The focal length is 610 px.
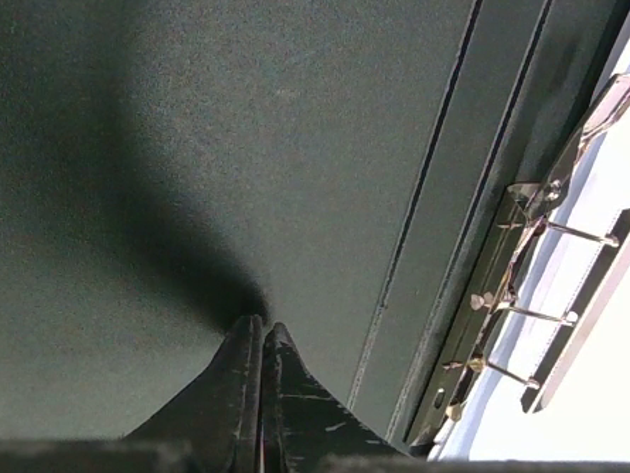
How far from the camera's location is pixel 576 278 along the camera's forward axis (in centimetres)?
17.7

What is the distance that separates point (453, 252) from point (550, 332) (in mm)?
37

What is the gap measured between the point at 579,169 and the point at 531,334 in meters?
0.048

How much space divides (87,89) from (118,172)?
0.055 ft

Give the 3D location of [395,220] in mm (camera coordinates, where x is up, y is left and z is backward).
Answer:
(4, -19, -151)

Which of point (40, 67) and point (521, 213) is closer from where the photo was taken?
point (40, 67)

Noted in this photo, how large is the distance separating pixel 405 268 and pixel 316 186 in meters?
0.041

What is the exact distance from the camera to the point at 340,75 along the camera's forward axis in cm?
12.3

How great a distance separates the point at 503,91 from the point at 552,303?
6.6 centimetres

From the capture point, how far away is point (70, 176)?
108 mm

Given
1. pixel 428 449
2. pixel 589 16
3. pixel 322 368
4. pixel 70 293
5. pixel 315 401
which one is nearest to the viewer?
pixel 315 401

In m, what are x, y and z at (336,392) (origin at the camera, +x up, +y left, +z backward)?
(-0.045, -0.006, -0.177)

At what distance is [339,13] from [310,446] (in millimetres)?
79

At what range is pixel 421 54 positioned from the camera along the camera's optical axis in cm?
13.0

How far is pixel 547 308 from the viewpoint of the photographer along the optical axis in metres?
0.178

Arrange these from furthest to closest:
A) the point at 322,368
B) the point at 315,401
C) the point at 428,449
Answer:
the point at 428,449 > the point at 322,368 > the point at 315,401

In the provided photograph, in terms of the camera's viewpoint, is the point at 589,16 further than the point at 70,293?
Yes

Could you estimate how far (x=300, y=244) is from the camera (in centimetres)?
14.1

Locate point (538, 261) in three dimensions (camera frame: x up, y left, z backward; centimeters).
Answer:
(-0.7, -6.0, -17.1)

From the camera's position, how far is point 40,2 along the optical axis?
0.092m

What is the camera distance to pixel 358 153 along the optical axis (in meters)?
0.136

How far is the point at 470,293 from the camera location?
0.176 metres

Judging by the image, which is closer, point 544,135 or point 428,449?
point 544,135
